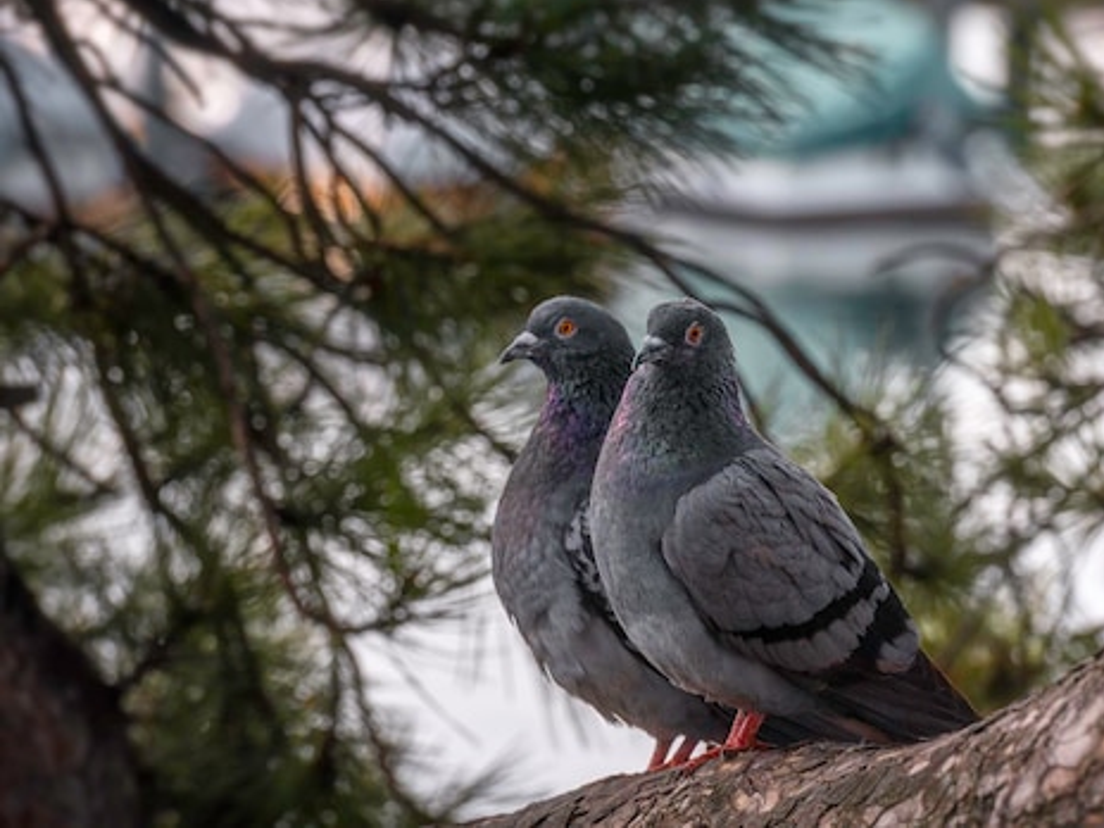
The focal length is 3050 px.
the pigeon near (560, 534) distance to camera:
1.51 metres
